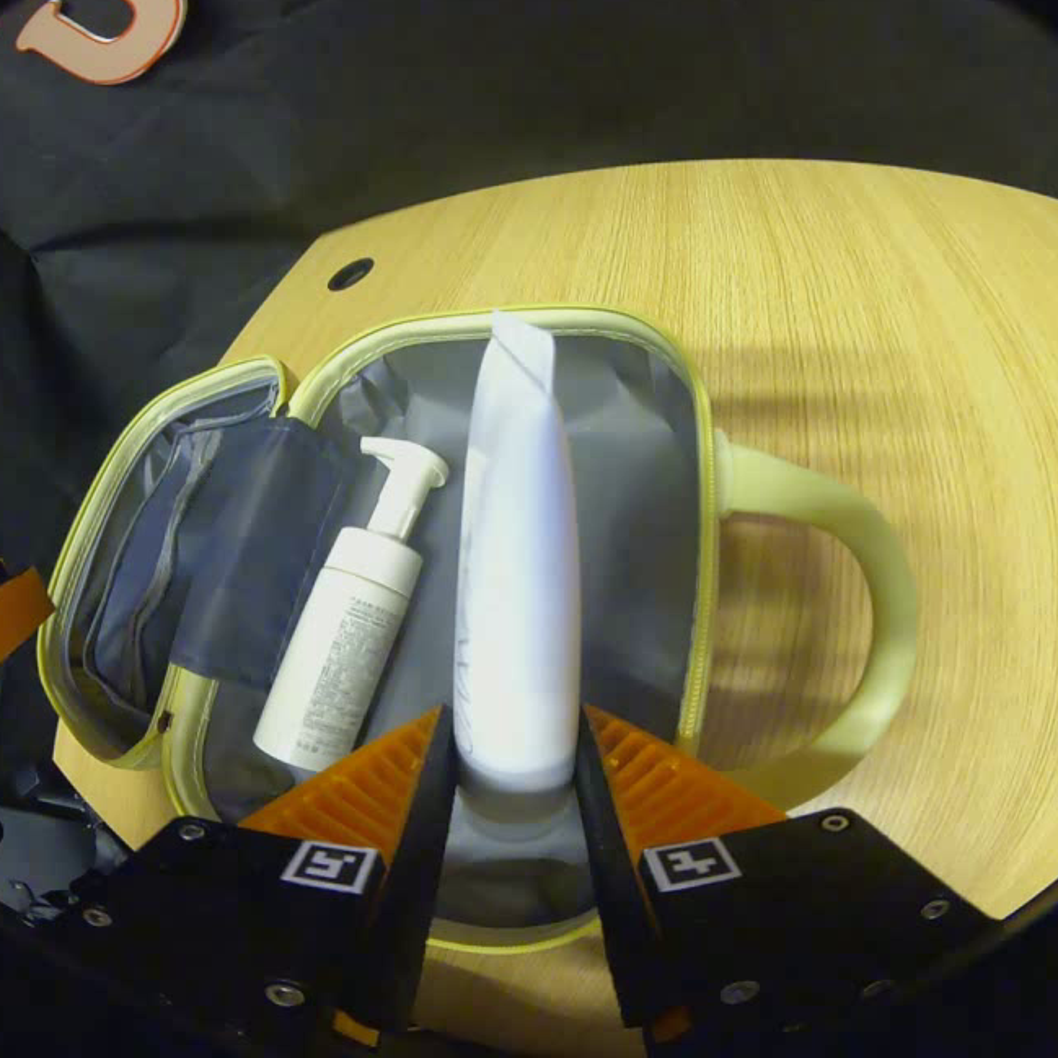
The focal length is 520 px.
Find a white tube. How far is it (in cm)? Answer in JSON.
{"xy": [517, 571], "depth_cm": 11.5}
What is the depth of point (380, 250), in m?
0.452
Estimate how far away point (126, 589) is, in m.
0.285
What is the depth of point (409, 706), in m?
0.220
